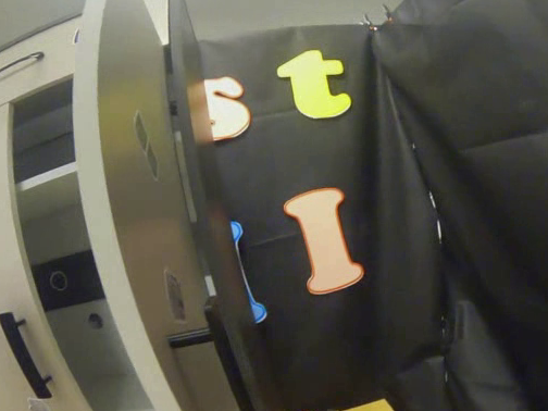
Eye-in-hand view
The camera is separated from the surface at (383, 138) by 95 cm.
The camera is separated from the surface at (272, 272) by 91 cm.
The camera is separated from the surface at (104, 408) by 50 cm.
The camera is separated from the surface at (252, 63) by 96 cm.
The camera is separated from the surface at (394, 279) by 92 cm.
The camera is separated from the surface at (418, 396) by 90 cm.
